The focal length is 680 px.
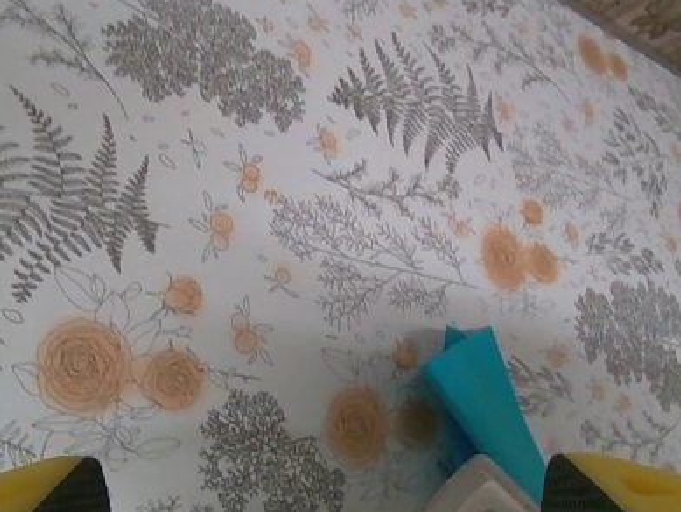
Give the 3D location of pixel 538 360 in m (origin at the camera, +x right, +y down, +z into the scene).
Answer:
(0.133, 0.070, 0.467)

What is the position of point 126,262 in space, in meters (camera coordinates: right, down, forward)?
(-0.099, 0.003, 0.314)

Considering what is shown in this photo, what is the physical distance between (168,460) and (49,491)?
0.237 metres

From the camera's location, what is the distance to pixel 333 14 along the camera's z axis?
440 mm

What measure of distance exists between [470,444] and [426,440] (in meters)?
0.034

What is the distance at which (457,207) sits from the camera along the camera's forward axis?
18.13 inches

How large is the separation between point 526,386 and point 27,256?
0.316 metres

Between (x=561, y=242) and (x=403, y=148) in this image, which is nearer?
(x=403, y=148)

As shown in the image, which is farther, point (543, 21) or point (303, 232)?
point (543, 21)

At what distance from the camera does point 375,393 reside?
37.9 cm

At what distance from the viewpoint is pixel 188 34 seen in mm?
368

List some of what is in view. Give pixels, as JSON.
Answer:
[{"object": "paper plane", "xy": [491, 393]}]

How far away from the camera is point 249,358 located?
1.111 feet

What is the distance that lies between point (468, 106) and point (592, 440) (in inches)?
9.83

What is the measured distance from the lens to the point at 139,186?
32.7 cm

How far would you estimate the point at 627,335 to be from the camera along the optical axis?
0.539 metres

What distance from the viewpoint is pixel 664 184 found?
64.1 cm

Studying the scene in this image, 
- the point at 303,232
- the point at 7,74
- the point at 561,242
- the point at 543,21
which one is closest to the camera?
the point at 7,74
